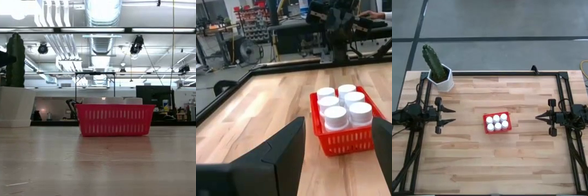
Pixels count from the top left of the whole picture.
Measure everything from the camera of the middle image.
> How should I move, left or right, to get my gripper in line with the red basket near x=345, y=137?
right
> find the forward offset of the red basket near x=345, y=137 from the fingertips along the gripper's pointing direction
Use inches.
~6.8 inches
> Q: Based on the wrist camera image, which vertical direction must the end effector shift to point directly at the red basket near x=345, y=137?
down
